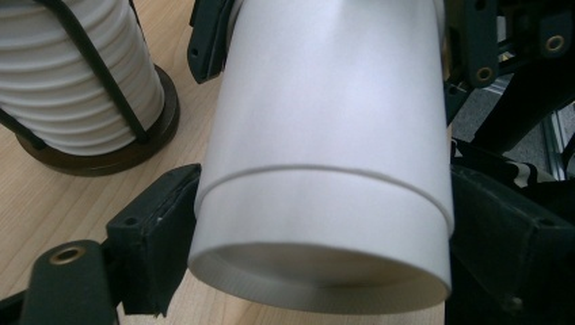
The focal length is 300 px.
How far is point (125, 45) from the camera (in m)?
0.158
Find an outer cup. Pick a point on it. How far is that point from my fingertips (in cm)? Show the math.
Where the fingertips would meet: pixel (312, 182), depth ≈ 11.4 cm
Outer cup: pixel (324, 228), depth ≈ 5.5 cm
Forward = object depth − fingertip depth = 5.5 − 11.4 = -5.9 cm
Right of the fingertips ≈ -0.3 cm
Down from the fingertips ≈ 0.5 cm
Distance = √(forward² + right² + down²) = √((-5.9)² + (-0.3)² + 0.5²) = 5.9 cm
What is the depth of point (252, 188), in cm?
6.4
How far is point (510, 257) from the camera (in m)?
0.065
